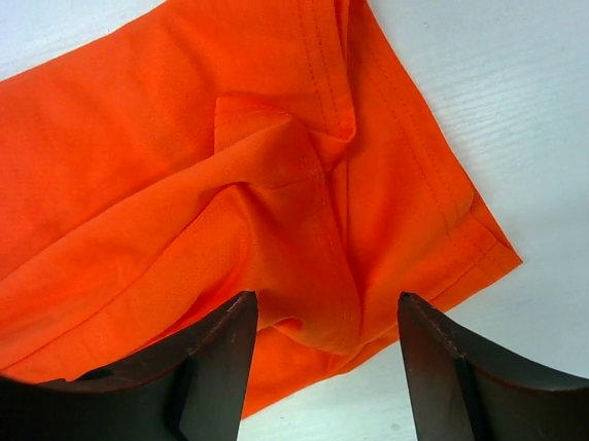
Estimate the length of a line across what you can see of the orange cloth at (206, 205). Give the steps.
Real size ≈ 20.6 cm
Edges: (120, 29), (296, 389)
Size in pixels = √((296 − 120)² + (389 − 29)²) = 401 px
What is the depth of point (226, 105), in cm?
19.4
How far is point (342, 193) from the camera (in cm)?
20.1
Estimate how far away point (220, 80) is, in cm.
19.4
